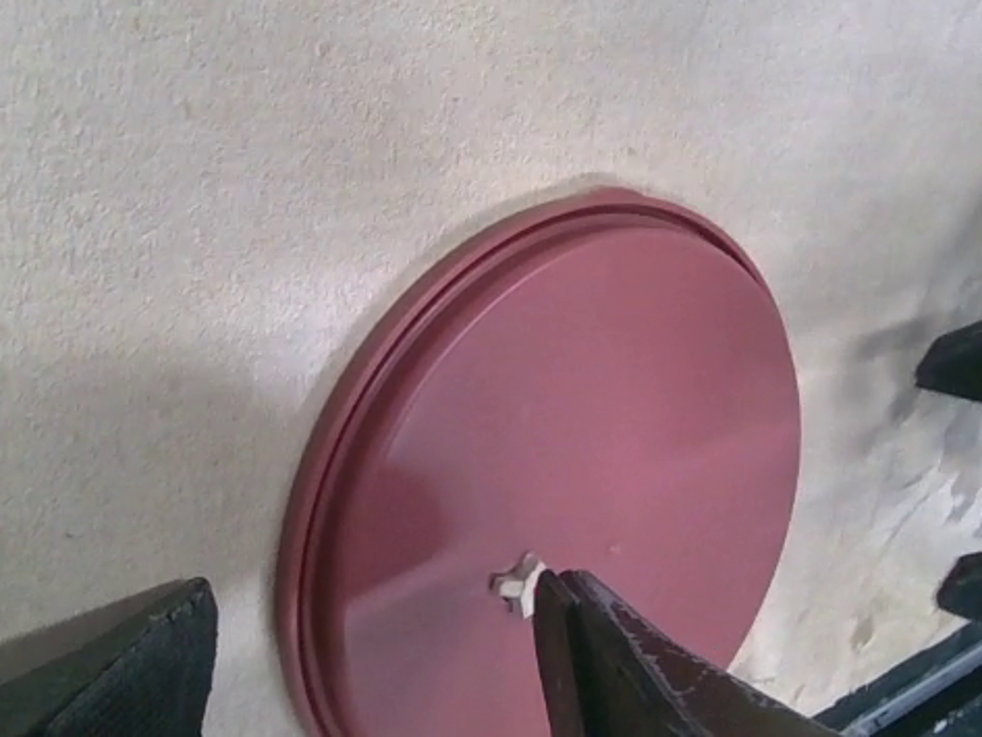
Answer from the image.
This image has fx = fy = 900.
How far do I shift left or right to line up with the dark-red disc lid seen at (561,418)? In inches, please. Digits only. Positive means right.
1.3

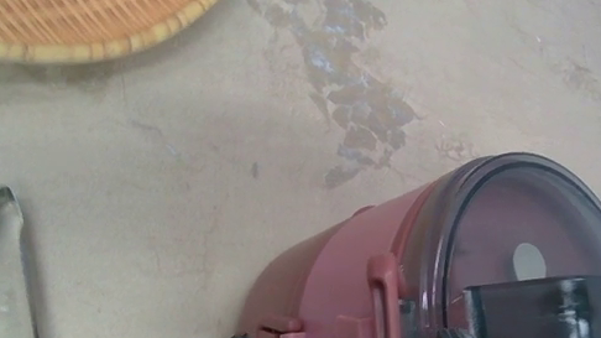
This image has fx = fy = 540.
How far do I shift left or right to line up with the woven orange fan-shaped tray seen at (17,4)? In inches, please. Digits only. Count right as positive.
-7.2

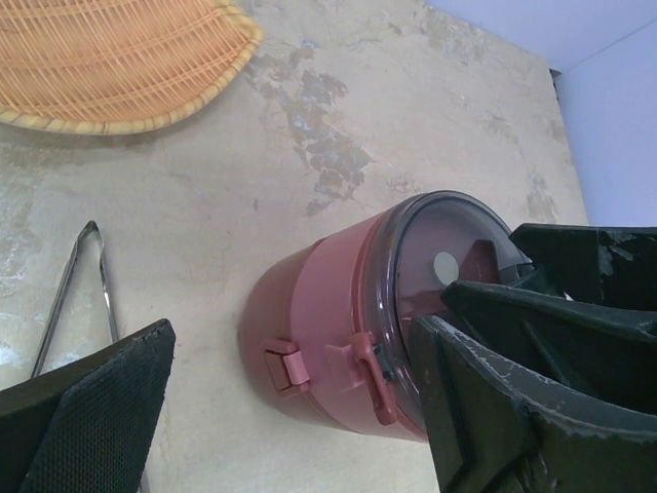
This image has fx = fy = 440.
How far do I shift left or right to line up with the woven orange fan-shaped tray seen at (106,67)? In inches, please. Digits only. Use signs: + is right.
-6.3

